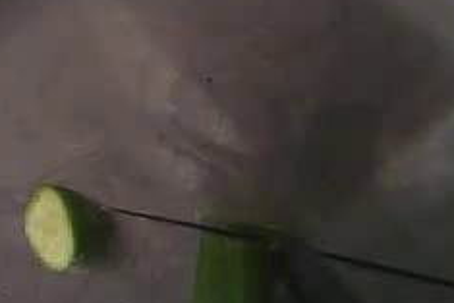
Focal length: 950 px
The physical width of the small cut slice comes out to 0.022 m.
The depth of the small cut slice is 0.246 m.
